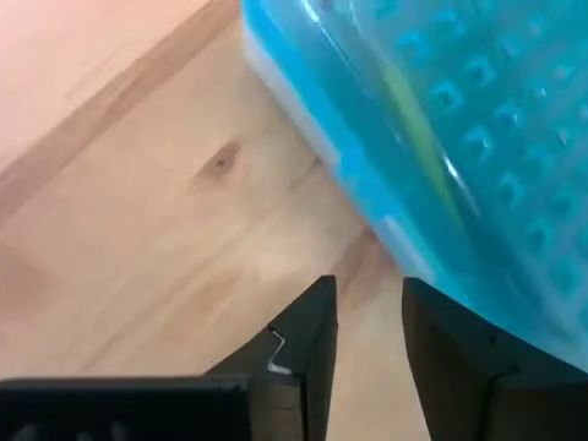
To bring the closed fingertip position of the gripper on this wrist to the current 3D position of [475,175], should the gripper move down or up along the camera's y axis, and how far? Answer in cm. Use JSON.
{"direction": "up", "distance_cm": 3.3}

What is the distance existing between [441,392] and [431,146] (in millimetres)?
65

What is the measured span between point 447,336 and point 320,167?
0.11 m

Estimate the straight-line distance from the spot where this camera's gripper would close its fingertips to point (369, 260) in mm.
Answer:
67

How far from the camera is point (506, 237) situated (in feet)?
0.36

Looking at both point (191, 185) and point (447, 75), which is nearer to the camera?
point (447, 75)

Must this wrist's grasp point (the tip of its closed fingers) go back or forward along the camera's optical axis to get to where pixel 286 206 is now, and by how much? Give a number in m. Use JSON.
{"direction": "forward", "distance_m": 0.059}

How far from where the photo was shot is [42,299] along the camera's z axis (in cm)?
13.7

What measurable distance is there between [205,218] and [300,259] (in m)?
0.04

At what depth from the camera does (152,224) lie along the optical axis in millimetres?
150

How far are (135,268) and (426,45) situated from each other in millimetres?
121

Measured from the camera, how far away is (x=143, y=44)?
0.523 feet

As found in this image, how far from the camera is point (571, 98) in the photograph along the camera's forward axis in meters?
0.12

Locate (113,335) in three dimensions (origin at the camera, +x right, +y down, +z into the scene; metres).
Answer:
(-0.061, 0.039, 0.141)

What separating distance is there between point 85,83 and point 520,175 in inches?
6.01

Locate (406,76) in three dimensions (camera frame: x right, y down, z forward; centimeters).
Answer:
(3.1, -4.0, 10.8)

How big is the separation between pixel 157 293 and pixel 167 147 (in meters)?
0.06

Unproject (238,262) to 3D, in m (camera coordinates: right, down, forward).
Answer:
(-0.021, 0.016, 0.157)

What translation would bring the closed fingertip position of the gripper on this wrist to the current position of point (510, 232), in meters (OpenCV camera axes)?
(0.042, -0.017, 0.002)

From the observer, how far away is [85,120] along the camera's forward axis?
14.9cm

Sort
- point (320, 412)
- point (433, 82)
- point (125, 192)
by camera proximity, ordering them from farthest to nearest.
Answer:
1. point (125, 192)
2. point (433, 82)
3. point (320, 412)

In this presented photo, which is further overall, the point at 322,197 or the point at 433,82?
the point at 322,197

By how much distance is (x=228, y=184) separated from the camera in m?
0.16

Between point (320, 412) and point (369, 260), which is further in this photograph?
point (369, 260)

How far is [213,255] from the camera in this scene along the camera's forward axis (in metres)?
0.15

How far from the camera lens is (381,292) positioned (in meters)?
0.17

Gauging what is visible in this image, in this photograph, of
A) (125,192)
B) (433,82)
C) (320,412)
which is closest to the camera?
(320,412)
